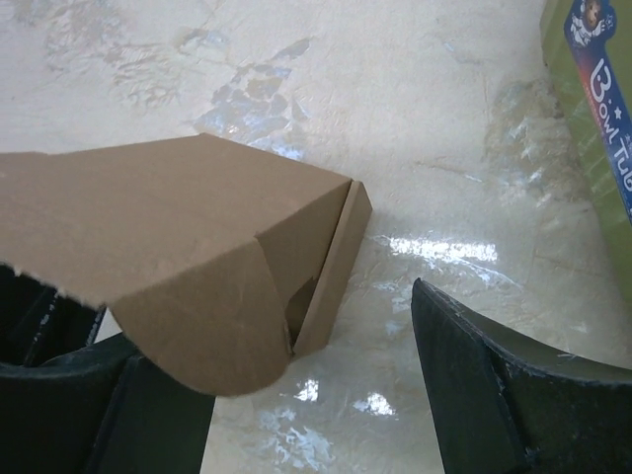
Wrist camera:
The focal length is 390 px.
Question: Someone sees this photo reflected in a mirror. Which half, right or left, should they look at to find the part of the box @ (215,244)?
A. right B. left
Answer: A.

Question: Does the blue cartoon sticker @ (591,22) lie within pixel columns 0 to width / 2?
A. no B. yes
Answer: A.

